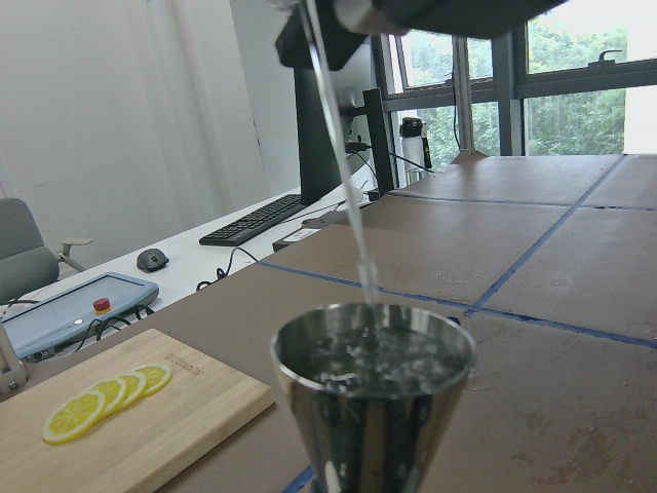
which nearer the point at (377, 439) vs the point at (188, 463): point at (377, 439)
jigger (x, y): (373, 381)
